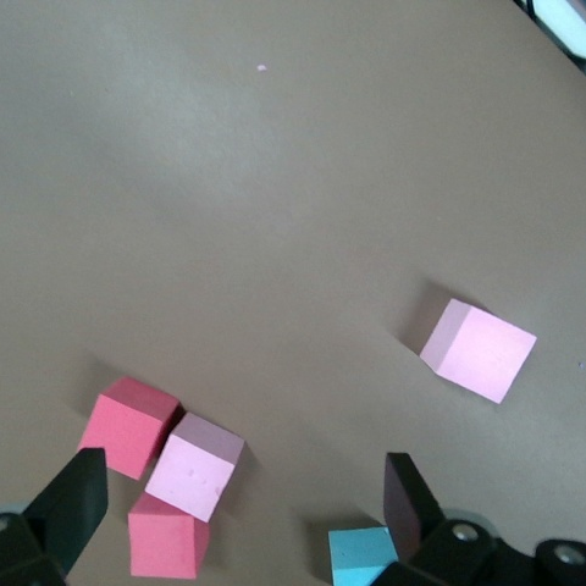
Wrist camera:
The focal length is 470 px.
1. Estimate the vertical offset, in the gripper's own frame, from the end-effector axis to the light blue cube located at <363, 552>.
Down by 19.4 centimeters
2. Would the light blue cube located at <363, 552> remain out ahead of the end effector after it moves 10 centimeters forward?
Yes
3. How far must you still advance to be level with the matte pink foam cube located at <474, 348>?
~22.2 centimeters
4. Does the matte pink foam cube located at <474, 348> appear on the right-hand side relative to the gripper?
Yes
5. How far ahead of the fingertips is the pink block located at <130, 421>, measured along the gripper's pointing direction?
~24.1 centimeters
6. How much left-right adjustment before the fingers are lined up with the pink block located at <130, 421>?
Left by 11.7 centimeters
